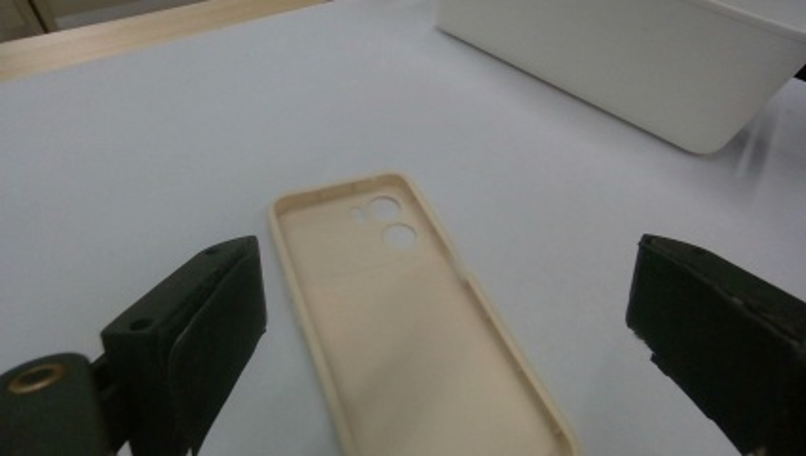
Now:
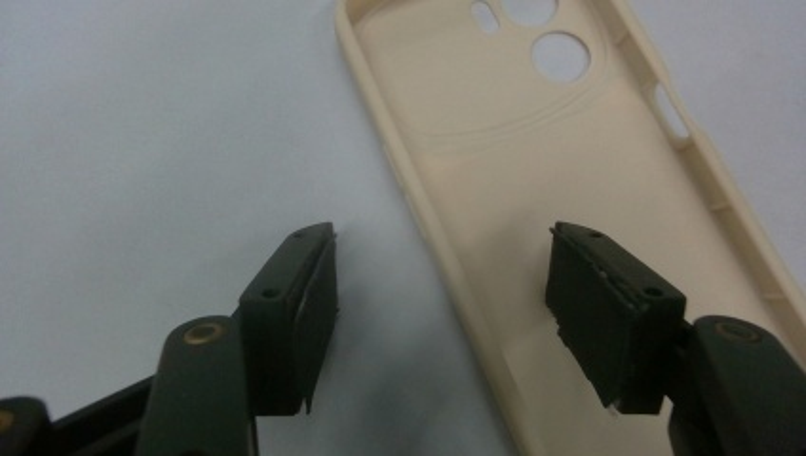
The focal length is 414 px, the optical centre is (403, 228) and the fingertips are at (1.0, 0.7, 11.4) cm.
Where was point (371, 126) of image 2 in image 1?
[279, 270]
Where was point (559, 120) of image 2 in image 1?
[395, 269]
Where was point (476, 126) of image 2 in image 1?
[344, 271]
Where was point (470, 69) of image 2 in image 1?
[345, 241]
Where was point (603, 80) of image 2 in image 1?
[423, 249]
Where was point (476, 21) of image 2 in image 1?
[352, 217]
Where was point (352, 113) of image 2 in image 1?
[269, 262]
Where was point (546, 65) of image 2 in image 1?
[391, 240]
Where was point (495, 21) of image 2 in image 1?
[363, 217]
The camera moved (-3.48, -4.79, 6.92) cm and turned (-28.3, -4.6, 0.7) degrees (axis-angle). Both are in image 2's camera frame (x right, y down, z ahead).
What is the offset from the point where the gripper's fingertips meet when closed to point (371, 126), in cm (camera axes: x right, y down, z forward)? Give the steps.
Match in image 1: (279, 270)
Lens distortion: small
With the camera's turn undone = (279, 270) rotated by (28.3, 4.6, -0.7) degrees = (306, 59)
Disparity in y = 59 - 126 = -67 px
Pixels from centre = 59 - 228 = -169 px
Depth = (focal length * move down - pixels from centre * move ahead) / disparity = (414 * (-4.79) - (-169) * 6.92) / (-67) = (-1983.06 - (-1169.48)) / (-67) = -813.58 / (-67) = 12.1 cm
Right of the camera = (x - centre x) * depth / focal length = (371 - 403) * 12.1 / 414 = -0.9 cm
Down from the camera = (y - centre y) * depth / focal length = (126 - 228) * 12.1 / 414 = -3.0 cm
From the fingertips = (right, down, depth) - fingertips = (-0.9, -3.0, 12.1) - (1.0, 0.7, 11.4) = (-1.9, -3.7, 0.7) cm
If I closed now, would that point be between the fingertips? no
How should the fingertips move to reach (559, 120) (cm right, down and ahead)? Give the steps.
Match in image 1: (395, 269)
Lens distortion: small
With the camera's turn undone = (395, 269) rotated by (28.3, 4.6, -0.7) degrees = (429, 55)
Disparity in x = 429 - 559 = -130 px
Pixels from centre = 429 - 403 = 26 px
Depth = (focal length * move right - pixels from centre * move ahead) / disparity = (414 * (-3.48) - 26 * 6.92) / (-130) = (-1440.72 - 179.92) / (-130) = -1620.64 / (-130) = 12.5 cm
Right of the camera = (x - centre x) * depth / focal length = (559 - 403) * 12.5 / 414 = 4.7 cm
Down from the camera = (y - centre y) * depth / focal length = (120 - 228) * 12.5 / 414 = -3.3 cm
From the fingertips = (right, down, depth) - fingertips = (4.7, -3.3, 12.5) - (1.0, 0.7, 11.4) = (3.7, -4.0, 1.1) cm
If I closed now, would that point be between the fingertips? no
